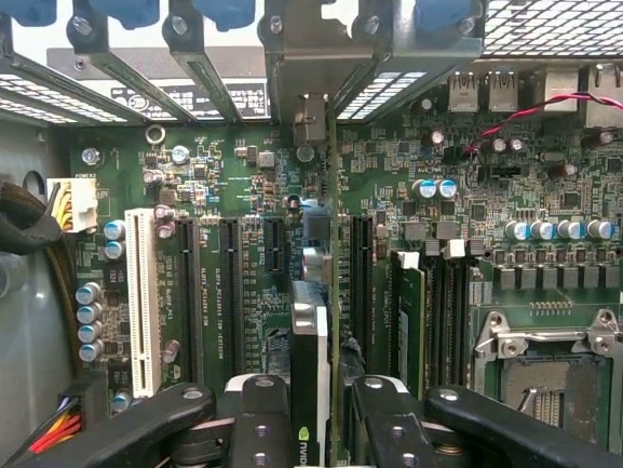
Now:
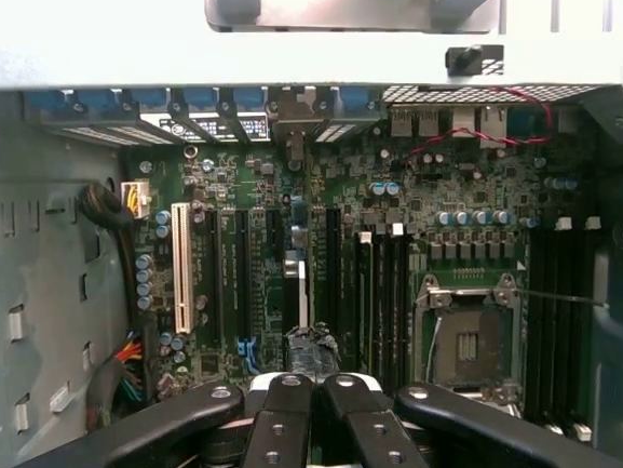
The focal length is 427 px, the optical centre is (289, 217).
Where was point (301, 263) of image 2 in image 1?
[320, 310]
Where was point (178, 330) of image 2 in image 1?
[136, 392]
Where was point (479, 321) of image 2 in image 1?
[566, 376]
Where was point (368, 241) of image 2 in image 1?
[414, 266]
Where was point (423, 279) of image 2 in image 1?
[487, 317]
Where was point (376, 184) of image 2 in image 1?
[423, 182]
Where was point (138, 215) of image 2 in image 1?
[74, 227]
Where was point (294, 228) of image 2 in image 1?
[308, 252]
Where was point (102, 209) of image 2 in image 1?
out of view
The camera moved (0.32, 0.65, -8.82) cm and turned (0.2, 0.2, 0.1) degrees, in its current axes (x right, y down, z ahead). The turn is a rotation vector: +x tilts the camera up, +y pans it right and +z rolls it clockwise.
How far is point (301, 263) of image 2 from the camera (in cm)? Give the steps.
Same point in image 1: (320, 310)
Lens distortion: small
Without the rotation = (320, 310) rotated by (-0.2, -0.2, -0.1) degrees = (319, 311)
Disparity in y = 311 - 263 = 48 px
Pixels from centre = 311 - 217 = 94 px
Depth = (focal length · move down - pixels from centre · move ahead) / disparity = (427 · 0.65 - 94 · (-8.82)) / 48 = (277.55 - (-829.08)) / 48 = 1106.63 / 48 = 23.1 cm
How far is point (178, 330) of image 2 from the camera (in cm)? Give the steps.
Same point in image 1: (136, 392)
Lens distortion: small
Without the rotation = (136, 392) rotated by (-0.2, -0.2, -0.1) degrees = (134, 394)
Disparity in y = 394 - 330 = 64 px
Pixels from centre = 394 - 217 = 177 px
Depth = (focal length · move down - pixels from centre · move ahead) / disparity = (427 · 0.65 - 177 · (-8.82)) / 64 = (277.55 - (-1561.14)) / 64 = 1838.69 / 64 = 28.7 cm
